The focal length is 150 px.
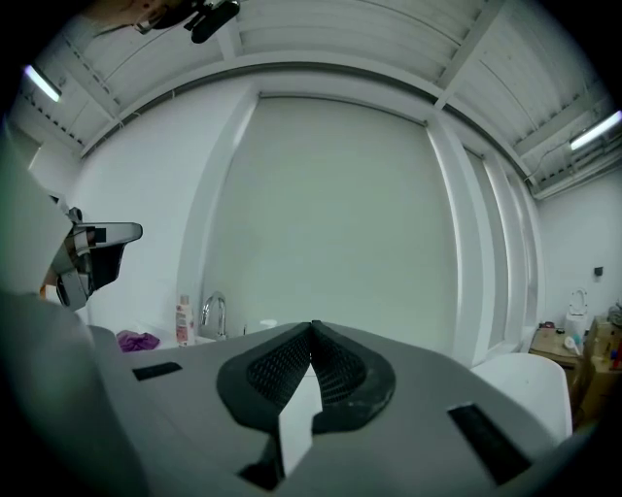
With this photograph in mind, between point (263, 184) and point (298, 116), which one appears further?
point (298, 116)

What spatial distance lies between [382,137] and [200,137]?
1161 mm

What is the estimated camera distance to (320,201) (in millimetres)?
715

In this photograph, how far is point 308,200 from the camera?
711 millimetres

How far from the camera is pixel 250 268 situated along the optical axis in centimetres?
63.5

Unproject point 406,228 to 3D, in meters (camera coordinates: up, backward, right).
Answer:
(0.107, -0.732, 0.529)

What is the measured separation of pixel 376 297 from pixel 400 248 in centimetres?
28.8

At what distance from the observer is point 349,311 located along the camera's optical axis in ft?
2.08

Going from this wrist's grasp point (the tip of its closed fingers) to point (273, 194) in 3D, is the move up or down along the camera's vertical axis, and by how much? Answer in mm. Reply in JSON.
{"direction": "up", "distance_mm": 321}

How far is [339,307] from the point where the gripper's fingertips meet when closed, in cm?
58.7

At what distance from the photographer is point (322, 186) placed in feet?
2.40

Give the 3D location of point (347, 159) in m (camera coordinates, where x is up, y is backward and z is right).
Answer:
(0.519, -0.776, 0.210)

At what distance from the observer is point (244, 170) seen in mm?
720

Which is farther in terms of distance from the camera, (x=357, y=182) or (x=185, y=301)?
(x=357, y=182)

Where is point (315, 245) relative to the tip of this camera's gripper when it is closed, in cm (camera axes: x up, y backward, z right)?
(6.5, -56.8, 2.4)

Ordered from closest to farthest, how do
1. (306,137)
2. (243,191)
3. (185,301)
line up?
(185,301) < (243,191) < (306,137)

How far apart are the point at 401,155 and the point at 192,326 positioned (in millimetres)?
1438

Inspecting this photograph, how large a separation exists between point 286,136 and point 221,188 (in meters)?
0.51

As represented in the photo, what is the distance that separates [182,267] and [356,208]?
2.780 ft

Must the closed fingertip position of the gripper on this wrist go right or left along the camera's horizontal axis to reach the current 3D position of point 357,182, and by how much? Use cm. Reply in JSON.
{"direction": "right", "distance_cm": 25.8}

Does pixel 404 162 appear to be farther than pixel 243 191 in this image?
Yes

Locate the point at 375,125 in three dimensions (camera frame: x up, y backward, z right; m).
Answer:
(0.917, -0.863, 0.480)

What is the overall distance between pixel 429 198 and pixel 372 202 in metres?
0.45

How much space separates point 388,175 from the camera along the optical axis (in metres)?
0.78

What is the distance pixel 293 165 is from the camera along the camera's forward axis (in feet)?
2.44

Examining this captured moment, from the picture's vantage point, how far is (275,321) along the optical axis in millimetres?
602

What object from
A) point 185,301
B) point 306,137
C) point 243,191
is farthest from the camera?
point 306,137
